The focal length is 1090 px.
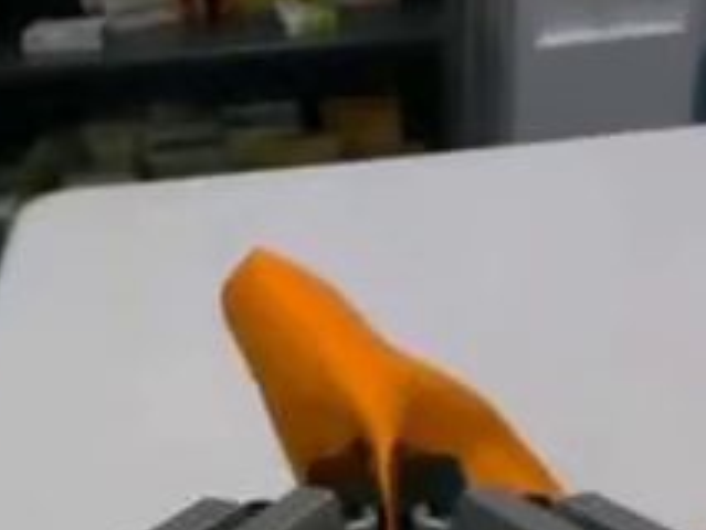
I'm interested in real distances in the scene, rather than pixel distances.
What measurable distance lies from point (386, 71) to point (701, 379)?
1.602 metres

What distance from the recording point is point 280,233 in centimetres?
63.2

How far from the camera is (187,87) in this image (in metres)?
1.996

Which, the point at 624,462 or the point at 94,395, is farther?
the point at 94,395

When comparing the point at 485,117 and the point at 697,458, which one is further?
the point at 485,117

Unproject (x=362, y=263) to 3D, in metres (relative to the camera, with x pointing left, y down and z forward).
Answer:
(-0.005, -0.002, 0.600)

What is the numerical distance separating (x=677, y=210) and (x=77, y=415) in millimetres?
348

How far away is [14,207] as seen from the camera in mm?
1976

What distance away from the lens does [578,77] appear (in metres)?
1.734

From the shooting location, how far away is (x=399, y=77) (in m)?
2.064

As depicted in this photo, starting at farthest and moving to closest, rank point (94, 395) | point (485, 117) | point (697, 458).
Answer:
1. point (485, 117)
2. point (94, 395)
3. point (697, 458)

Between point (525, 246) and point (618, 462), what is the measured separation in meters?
0.169

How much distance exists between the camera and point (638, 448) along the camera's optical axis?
0.469 metres

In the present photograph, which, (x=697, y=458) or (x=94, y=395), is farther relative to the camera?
(x=94, y=395)

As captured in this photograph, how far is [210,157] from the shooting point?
6.502 feet

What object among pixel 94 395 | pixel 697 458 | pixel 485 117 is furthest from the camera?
pixel 485 117

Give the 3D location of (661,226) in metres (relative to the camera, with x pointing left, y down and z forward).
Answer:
(-0.172, -0.022, 0.611)

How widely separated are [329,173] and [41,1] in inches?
56.18

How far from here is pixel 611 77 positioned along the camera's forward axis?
1.736 meters

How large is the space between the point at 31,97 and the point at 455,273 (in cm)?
149.1

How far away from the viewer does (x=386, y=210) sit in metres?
0.645

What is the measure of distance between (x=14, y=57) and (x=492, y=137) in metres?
0.817

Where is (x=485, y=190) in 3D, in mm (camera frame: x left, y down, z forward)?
(-79, -45, 656)
